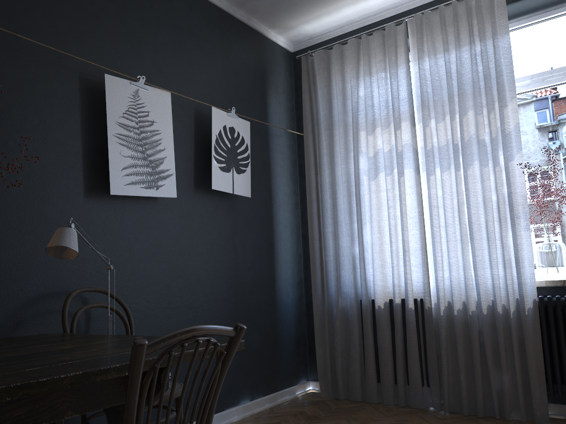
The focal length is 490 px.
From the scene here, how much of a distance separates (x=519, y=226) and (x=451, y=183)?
0.52 meters

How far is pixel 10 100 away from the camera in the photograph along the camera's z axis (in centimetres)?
230

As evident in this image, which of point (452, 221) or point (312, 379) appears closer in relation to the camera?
point (452, 221)

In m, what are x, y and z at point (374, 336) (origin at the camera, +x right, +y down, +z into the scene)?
(0.67, 0.85, 3.59)

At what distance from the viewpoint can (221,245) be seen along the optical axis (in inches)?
133

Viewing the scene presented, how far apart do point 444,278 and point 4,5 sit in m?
2.95

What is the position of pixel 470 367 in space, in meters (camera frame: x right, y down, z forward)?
(1.21, 0.96, 3.17)

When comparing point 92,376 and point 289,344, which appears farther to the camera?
point 289,344

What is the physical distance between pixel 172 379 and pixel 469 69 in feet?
9.10

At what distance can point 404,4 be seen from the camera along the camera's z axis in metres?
3.79

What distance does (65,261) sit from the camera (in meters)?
2.43

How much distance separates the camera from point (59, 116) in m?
2.49

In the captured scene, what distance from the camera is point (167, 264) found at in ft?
9.73

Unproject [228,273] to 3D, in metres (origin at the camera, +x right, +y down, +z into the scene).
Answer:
(-0.38, 0.37, 3.40)

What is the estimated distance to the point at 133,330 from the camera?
8.21 ft

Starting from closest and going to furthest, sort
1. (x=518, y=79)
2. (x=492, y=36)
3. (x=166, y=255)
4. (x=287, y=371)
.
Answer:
1. (x=166, y=255)
2. (x=492, y=36)
3. (x=518, y=79)
4. (x=287, y=371)

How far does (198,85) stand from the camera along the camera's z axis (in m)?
3.36

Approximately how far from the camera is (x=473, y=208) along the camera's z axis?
319cm

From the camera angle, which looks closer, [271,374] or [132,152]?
[132,152]

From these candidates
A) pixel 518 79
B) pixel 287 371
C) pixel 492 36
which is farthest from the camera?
pixel 287 371

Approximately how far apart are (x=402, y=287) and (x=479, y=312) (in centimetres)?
57

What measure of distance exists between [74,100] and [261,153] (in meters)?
1.59

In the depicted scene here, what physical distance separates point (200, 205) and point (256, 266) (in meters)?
0.70
